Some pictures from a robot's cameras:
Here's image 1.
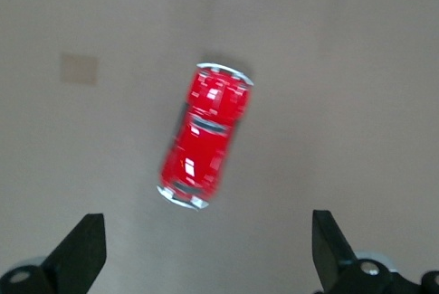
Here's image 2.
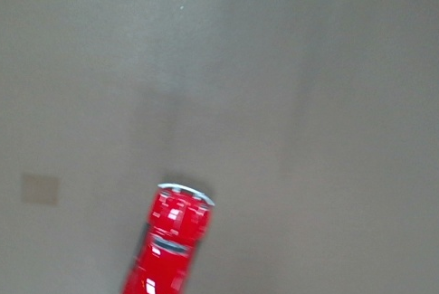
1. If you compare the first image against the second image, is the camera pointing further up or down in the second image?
up
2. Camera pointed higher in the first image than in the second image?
no
